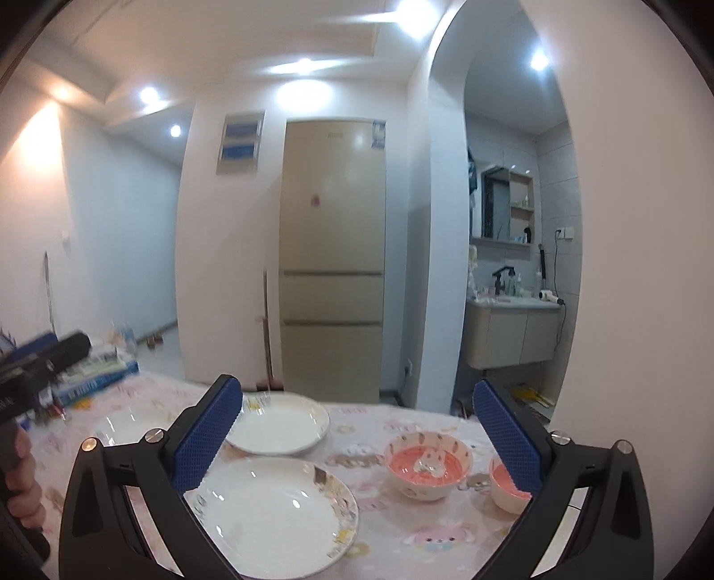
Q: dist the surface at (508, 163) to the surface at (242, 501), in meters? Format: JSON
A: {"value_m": 2.50}
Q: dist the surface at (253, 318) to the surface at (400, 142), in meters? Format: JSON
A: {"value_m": 1.61}
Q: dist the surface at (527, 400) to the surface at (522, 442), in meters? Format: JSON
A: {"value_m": 2.33}
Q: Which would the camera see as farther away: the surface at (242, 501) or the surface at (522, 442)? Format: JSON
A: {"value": "surface at (242, 501)"}
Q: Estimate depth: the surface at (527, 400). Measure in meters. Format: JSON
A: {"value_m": 1.80}
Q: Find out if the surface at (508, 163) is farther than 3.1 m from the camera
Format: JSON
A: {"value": false}
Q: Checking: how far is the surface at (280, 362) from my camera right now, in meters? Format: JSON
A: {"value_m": 1.64}
